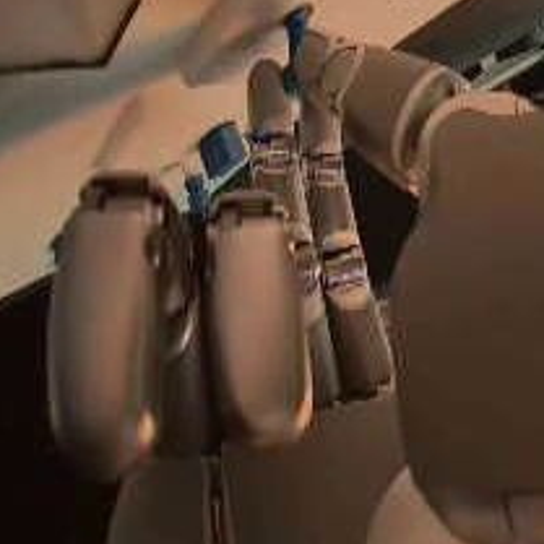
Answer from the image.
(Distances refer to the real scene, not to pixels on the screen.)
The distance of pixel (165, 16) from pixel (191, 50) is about 2 cm.
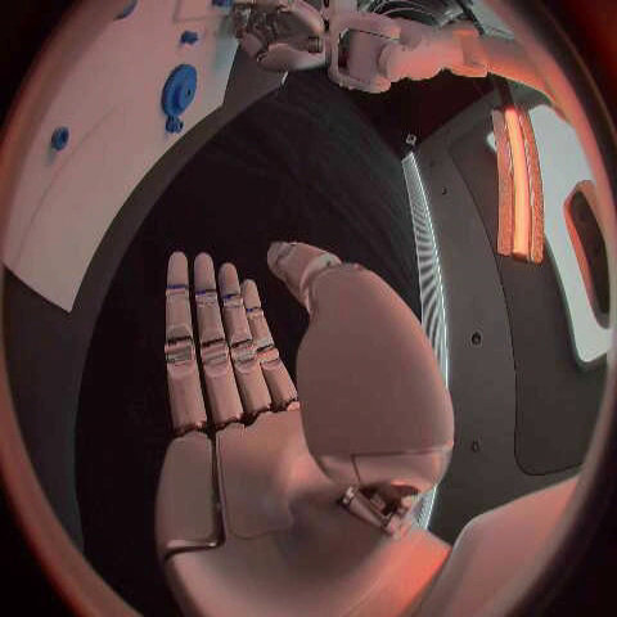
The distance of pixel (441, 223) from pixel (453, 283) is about 64 cm.
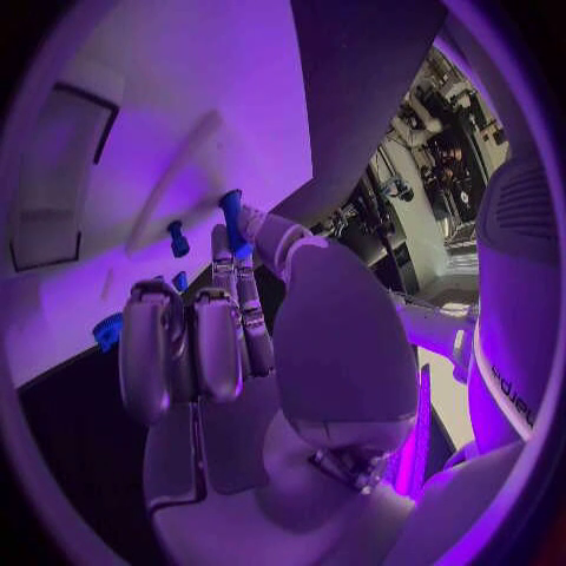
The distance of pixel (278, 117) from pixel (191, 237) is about 12 cm.
